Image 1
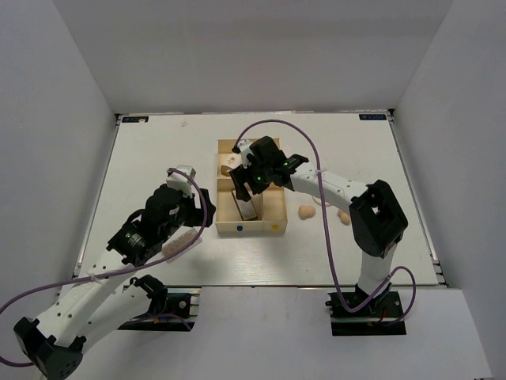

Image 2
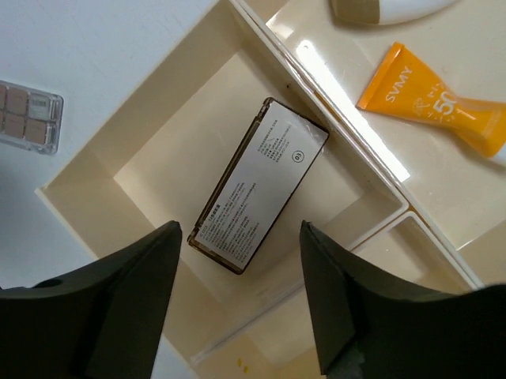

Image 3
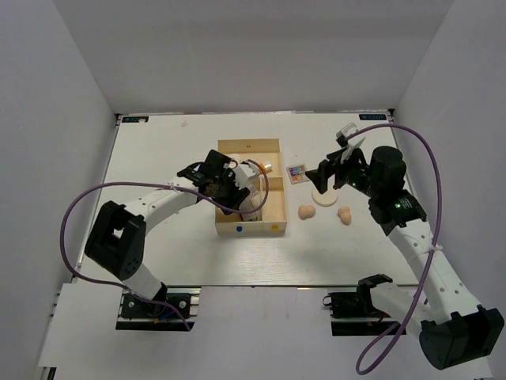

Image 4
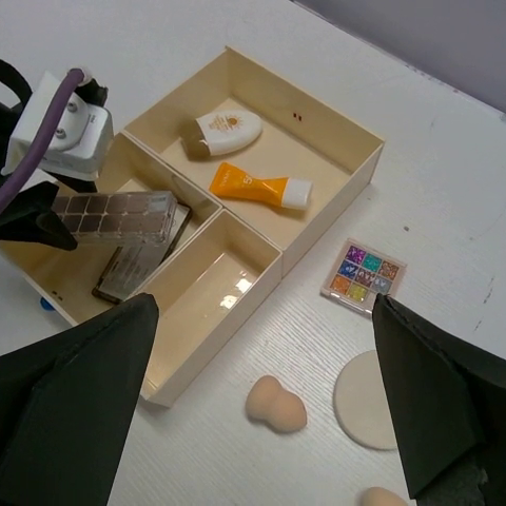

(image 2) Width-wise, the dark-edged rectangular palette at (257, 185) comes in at 2.0 inches.
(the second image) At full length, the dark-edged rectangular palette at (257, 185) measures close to 5.0 inches.
